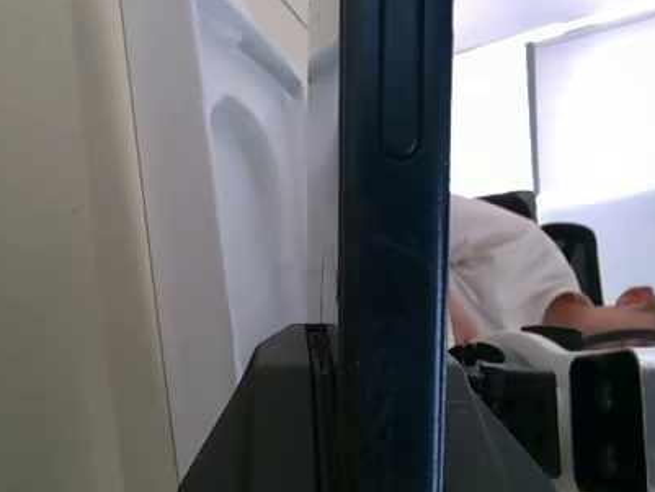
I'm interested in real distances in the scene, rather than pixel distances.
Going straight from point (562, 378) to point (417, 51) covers 7.0 inches.
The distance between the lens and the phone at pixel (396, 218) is 2.4 inches.
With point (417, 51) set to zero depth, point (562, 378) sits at 6.0 inches.
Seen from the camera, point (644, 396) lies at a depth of 6.9 inches.
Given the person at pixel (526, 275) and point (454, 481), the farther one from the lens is the person at pixel (526, 275).
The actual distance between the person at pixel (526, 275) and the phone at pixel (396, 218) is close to 38.7 inches.
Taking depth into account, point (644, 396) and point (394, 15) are 5.9 inches apart.
